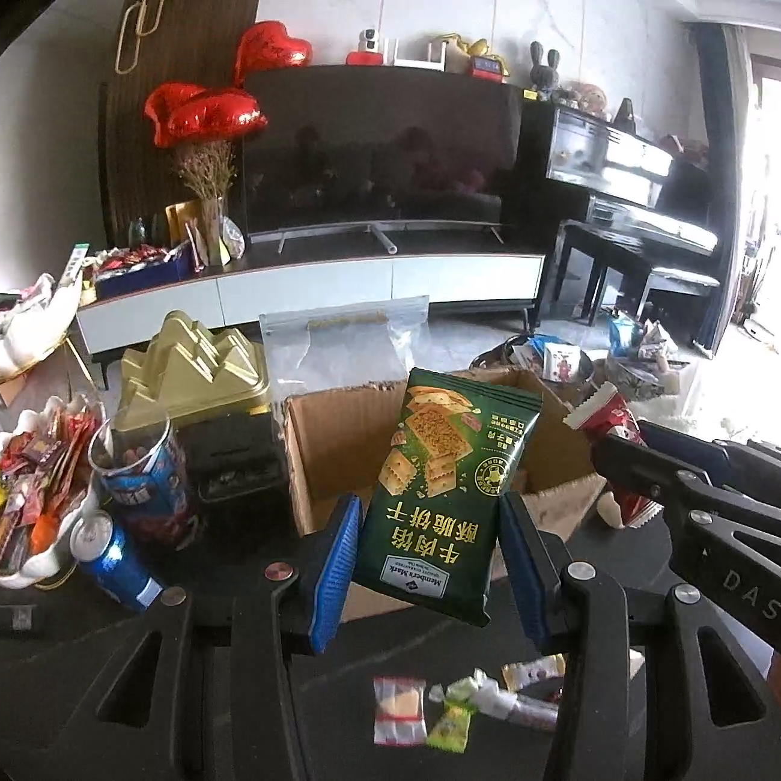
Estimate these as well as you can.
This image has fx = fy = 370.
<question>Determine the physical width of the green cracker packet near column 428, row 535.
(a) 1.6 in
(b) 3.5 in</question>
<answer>a</answer>
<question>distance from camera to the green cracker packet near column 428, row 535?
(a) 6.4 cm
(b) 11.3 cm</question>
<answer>b</answer>
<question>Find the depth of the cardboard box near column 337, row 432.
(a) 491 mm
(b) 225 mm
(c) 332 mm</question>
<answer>c</answer>
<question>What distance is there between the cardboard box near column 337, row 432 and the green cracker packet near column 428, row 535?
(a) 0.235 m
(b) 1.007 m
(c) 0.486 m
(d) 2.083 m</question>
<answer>a</answer>
